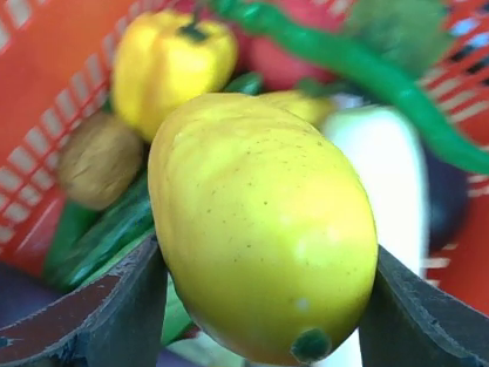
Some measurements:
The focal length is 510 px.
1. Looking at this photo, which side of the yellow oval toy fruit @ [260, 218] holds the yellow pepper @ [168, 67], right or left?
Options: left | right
left
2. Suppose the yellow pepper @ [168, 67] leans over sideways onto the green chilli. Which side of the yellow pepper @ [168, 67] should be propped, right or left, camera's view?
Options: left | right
right
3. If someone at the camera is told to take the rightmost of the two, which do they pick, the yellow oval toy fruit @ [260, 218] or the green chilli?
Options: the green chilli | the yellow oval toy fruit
the green chilli
